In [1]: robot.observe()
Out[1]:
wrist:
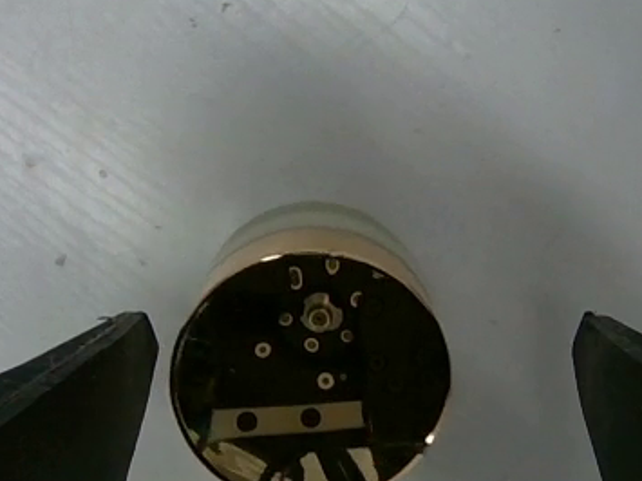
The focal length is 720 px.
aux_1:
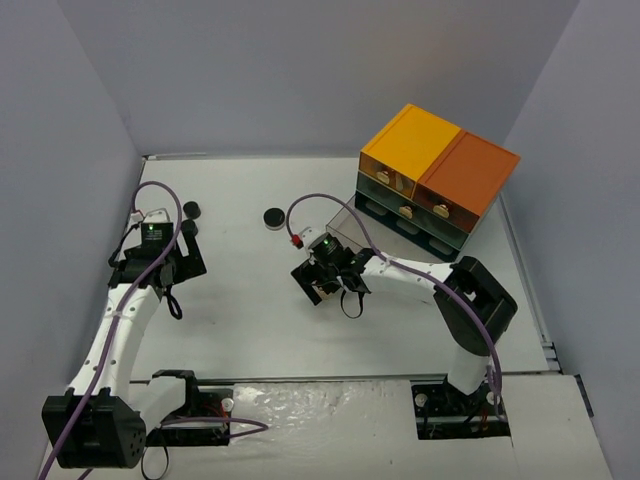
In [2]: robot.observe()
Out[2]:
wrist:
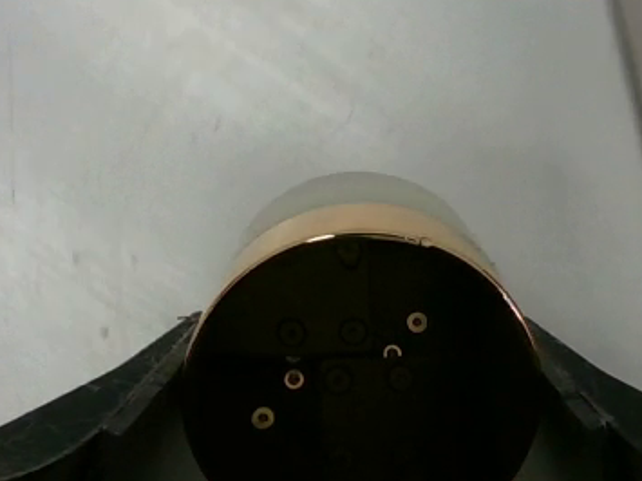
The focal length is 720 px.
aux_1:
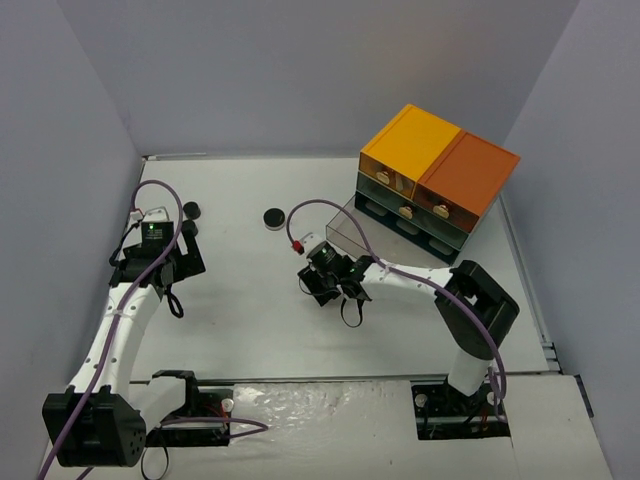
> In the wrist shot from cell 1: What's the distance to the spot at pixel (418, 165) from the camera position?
17.5 centimeters.
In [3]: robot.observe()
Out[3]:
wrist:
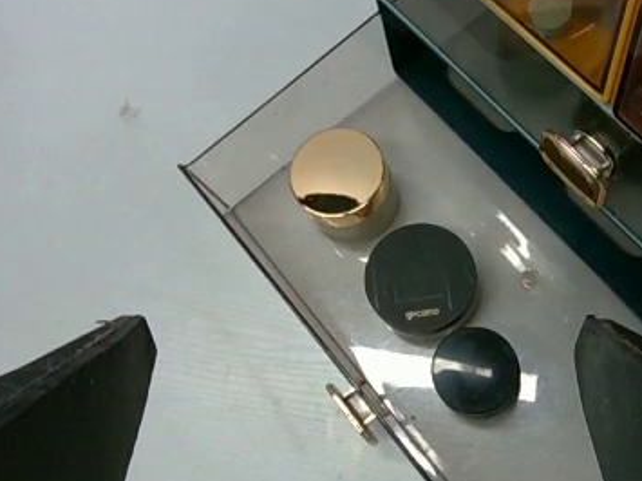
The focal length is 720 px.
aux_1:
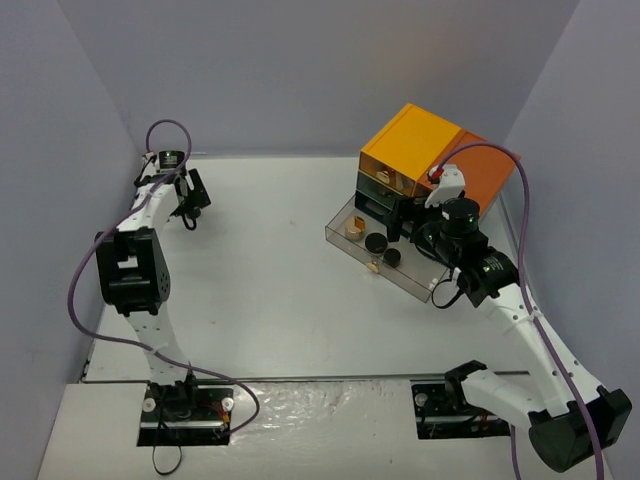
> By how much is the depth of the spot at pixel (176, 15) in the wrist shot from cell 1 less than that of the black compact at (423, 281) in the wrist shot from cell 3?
22.2 centimeters.
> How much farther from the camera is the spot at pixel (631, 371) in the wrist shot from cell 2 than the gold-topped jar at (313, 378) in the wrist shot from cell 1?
10.2 centimeters.
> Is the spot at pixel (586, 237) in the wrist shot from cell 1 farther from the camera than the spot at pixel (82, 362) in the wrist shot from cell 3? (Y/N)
Y.
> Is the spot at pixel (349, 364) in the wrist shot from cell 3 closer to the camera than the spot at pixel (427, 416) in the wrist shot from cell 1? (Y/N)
N.
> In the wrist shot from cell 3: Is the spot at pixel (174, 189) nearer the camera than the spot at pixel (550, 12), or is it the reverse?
The spot at pixel (550, 12).
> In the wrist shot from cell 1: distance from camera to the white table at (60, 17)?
16.5 centimeters.
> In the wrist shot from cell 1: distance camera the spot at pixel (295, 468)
14.4 centimeters.
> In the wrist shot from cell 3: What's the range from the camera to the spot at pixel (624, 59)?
22.9 centimeters.
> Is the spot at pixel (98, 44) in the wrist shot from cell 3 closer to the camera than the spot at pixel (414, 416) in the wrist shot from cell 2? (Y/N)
N.
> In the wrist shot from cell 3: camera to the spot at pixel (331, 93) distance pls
47.7 centimeters.
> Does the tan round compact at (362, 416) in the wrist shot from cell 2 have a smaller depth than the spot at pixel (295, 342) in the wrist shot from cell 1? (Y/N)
Y.
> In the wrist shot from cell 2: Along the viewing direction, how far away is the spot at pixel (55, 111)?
22.2 centimeters.
